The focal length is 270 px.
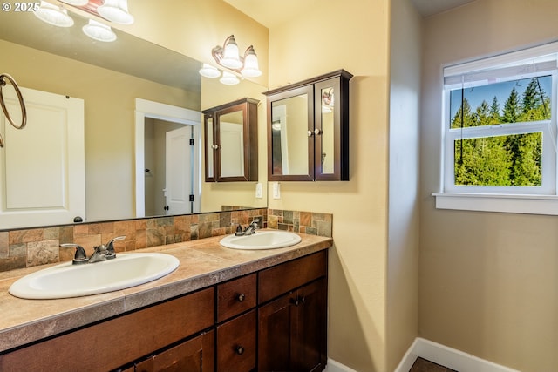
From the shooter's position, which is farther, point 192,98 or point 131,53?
point 192,98

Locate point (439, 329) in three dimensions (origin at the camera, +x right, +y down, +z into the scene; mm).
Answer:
(1090, 975, 1852)

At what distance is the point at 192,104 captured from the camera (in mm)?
1700

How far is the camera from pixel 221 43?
5.87ft

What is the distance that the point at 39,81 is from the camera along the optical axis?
3.74 feet

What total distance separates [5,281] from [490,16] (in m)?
2.69

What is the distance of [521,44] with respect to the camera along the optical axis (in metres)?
1.56

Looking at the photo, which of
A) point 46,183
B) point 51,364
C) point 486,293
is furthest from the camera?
point 486,293

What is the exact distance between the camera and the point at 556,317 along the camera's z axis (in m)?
1.49

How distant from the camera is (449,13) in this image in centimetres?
180

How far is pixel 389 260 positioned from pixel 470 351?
93 cm

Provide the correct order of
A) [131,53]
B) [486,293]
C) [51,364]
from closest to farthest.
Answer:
[51,364] → [131,53] → [486,293]

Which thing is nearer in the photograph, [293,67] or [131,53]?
[131,53]

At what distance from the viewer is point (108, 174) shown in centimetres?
134

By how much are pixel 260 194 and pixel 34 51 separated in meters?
1.43

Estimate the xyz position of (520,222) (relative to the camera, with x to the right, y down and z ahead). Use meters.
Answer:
(1.39, 0.21, 1.57)

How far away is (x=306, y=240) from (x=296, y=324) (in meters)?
0.46

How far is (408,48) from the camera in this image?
5.55ft

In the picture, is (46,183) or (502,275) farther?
(502,275)

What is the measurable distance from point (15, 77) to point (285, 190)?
58.0 inches

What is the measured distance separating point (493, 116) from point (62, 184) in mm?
2425

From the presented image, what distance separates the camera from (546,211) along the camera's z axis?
4.89ft

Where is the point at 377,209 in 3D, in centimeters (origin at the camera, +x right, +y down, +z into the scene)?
(54, 13, 151)
